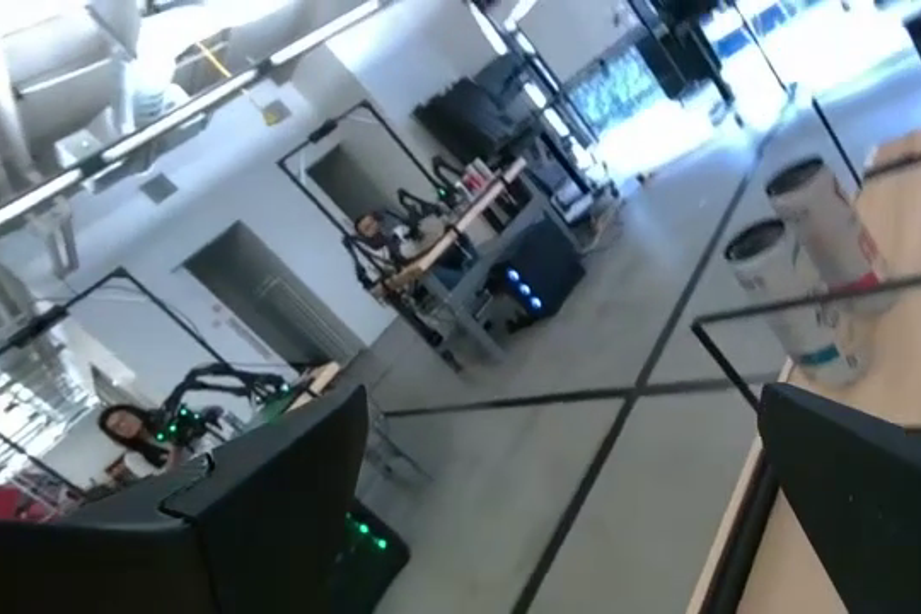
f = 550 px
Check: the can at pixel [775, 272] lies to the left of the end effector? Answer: No.
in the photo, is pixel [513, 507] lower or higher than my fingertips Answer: Lower.
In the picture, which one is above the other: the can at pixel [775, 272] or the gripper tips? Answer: The can at pixel [775, 272].
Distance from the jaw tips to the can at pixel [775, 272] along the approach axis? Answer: 13.4 in.
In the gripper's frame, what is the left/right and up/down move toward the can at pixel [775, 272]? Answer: 8.0 in right, 2.6 in down.
